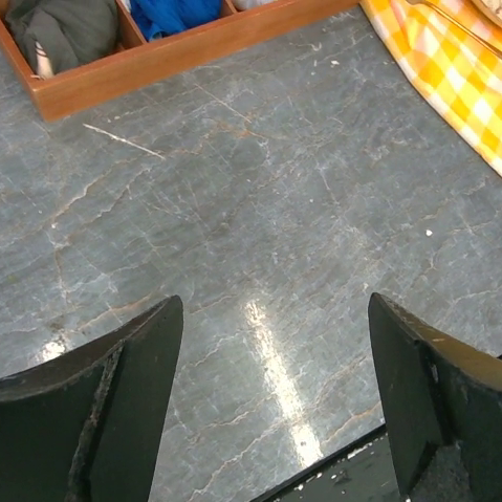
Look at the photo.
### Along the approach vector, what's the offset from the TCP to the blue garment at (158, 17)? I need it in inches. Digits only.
10.2

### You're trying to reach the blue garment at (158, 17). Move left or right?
left

